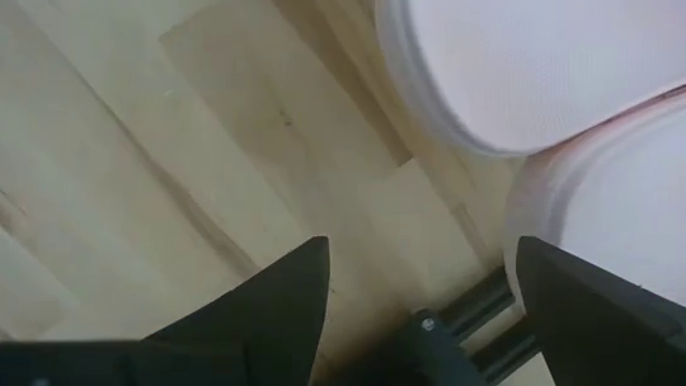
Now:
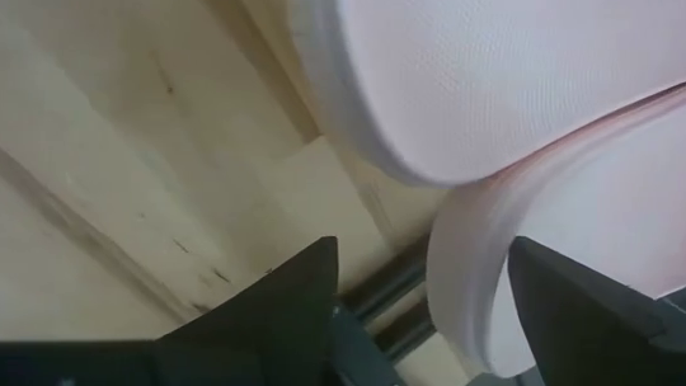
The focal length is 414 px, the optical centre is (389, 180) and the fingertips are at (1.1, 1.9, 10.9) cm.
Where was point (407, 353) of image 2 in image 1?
[507, 374]
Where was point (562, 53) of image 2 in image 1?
[613, 42]
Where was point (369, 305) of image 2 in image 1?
[463, 321]
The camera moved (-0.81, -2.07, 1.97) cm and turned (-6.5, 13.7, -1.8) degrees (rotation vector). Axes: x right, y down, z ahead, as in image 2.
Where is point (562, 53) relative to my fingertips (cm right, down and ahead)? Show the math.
Same point in image 1: (613, 42)
Lens distortion: small
Without the rotation = (613, 42) rotated by (6.5, -13.7, 1.8) degrees = (509, 9)
Disparity in x = 509 − 562 = -53 px
Pixels from centre = 509 − 389 = 120 px
Depth = (focal length × move right − pixels from centre × move ahead) / disparity = (414 × (-0.81) − 120 × 1.97) / (-53) = (-335.34 − 236.4) / (-53) = -571.74 / (-53) = 10.8 cm
Right of the camera = (x − centre x) × depth / focal length = (562 − 389) × 10.8 / 414 = 4.5 cm
Down from the camera = (y − centre y) × depth / focal length = (53 − 180) × 10.8 / 414 = -3.3 cm
Offset = (right, down, depth) − fingertips = (4.5, -3.3, 10.8) − (1.1, 1.9, 10.9) = (3.4, -5.2, -0.1) cm
Would the fingertips close on that exact spot? no
